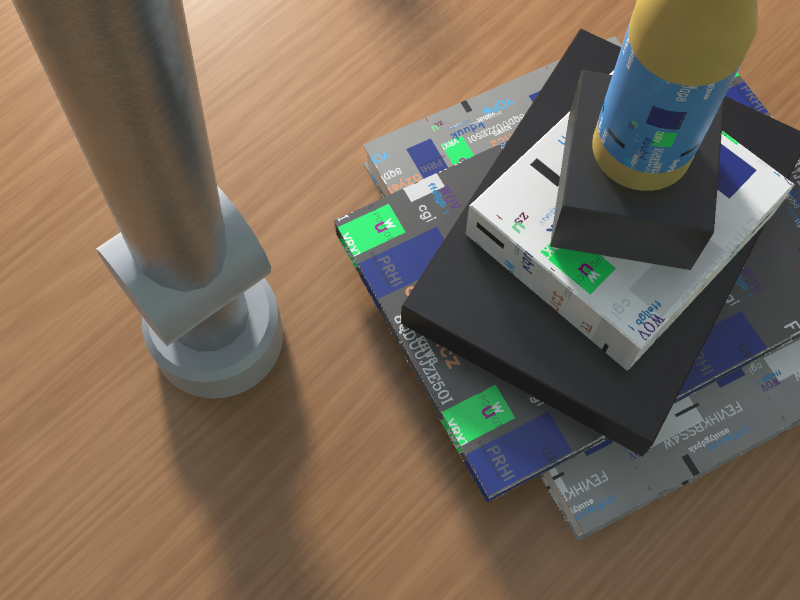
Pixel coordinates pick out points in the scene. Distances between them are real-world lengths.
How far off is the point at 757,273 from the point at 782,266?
0.046 ft

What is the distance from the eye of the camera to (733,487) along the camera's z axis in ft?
1.741

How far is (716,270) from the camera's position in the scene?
0.487 m

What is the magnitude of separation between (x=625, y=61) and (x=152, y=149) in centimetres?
18.4

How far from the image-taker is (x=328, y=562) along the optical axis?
0.515 m

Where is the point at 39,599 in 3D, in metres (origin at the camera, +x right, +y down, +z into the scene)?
(-0.177, 0.147, 0.508)

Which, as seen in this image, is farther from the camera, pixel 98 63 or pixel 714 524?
pixel 714 524

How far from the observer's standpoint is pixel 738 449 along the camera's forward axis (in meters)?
0.516

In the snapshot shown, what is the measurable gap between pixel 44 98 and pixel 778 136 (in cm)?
42.0

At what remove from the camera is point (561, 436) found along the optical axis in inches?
19.80

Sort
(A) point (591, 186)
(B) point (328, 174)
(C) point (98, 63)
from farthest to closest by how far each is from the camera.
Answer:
1. (B) point (328, 174)
2. (A) point (591, 186)
3. (C) point (98, 63)

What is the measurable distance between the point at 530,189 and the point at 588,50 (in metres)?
0.115

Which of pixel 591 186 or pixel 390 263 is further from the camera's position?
pixel 390 263

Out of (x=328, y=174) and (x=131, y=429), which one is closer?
(x=131, y=429)

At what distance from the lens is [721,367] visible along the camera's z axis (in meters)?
0.517

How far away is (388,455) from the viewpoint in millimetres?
537

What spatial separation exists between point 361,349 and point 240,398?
0.069m

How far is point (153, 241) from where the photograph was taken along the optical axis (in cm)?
38.6

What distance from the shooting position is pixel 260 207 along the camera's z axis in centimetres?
59.3

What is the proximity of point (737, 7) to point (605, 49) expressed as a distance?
217mm

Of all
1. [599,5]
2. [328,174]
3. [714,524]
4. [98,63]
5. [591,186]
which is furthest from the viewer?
[599,5]

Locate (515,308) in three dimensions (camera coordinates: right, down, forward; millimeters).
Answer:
(56, 4, 503)

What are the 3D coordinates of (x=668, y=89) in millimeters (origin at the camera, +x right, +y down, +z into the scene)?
(99, -77, 381)
